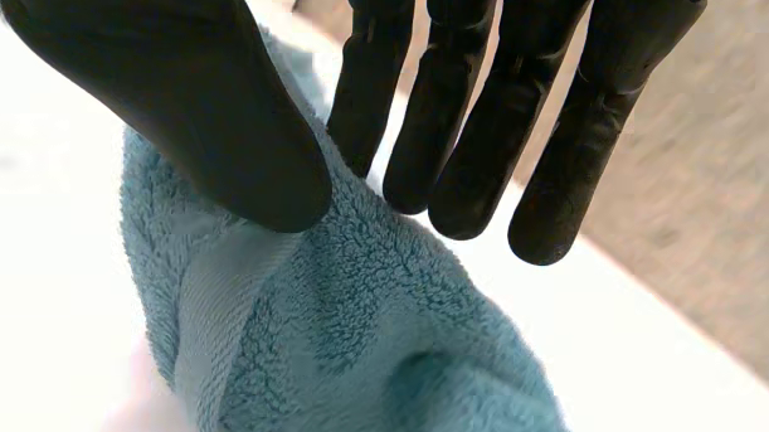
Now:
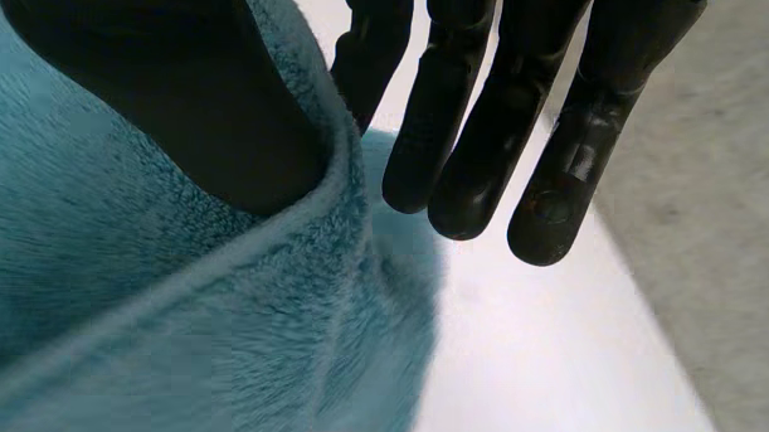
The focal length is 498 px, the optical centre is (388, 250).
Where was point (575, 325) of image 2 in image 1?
[648, 340]
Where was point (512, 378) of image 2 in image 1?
[633, 386]
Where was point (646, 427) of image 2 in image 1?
[750, 417]
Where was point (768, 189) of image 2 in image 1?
[738, 187]
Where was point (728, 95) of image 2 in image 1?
[672, 127]
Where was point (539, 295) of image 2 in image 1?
[610, 319]
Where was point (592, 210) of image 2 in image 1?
[602, 253]
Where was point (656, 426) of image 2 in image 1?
[757, 415]
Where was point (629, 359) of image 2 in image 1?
[701, 363]
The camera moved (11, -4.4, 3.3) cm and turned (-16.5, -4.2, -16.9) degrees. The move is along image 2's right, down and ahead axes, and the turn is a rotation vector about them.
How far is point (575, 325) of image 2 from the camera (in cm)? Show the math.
Same point in image 1: (648, 340)
Lens distortion: small
With the camera's turn undone = (648, 340) rotated by (16.5, 4.2, 16.9) degrees = (669, 276)
Parallax in x = 669 − 575 = 94 px
Pixels from centre = 669 − 388 = 281 px
Depth = (focal length × move right − pixels from centre × move ahead) ÷ parallax = (498 × 11 − 281 × 3.3) ÷ 94 = (5478 − 927.3) ÷ 94 = 4550.7 ÷ 94 = 48.4 cm
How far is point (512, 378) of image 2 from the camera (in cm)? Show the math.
Same point in image 1: (633, 386)
Lens distortion: small
With the camera's turn undone = (633, 386) rotated by (16.5, 4.2, 16.9) degrees = (635, 312)
Parallax in x = 635 − 512 = 123 px
Pixels from centre = 635 − 388 = 247 px
Depth = (focal length × move right − pixels from centre × move ahead) ÷ parallax = (498 × 11 − 247 × 3.3) ÷ 123 = (5478 − 815.1) ÷ 123 = 4662.9 ÷ 123 = 37.9 cm
